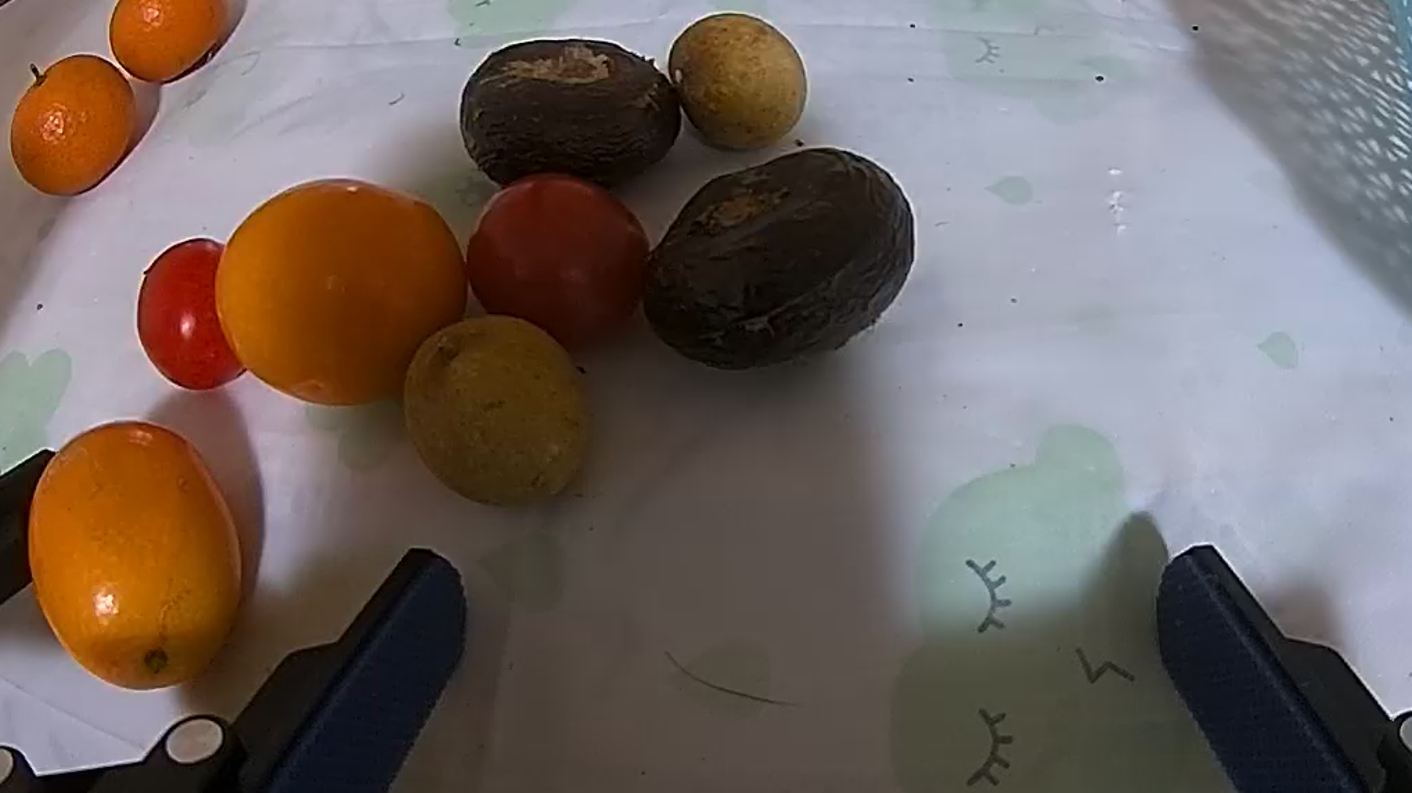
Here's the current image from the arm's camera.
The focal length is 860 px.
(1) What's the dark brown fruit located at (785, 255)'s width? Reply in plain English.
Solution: About 0.039m, judging by the image.
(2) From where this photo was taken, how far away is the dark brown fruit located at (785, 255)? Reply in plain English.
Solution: 0.115m, roughly.
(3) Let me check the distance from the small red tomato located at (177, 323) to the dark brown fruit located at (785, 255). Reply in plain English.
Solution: Best guess: 0.107m.
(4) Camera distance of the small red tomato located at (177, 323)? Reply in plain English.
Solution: Around 0.120m.
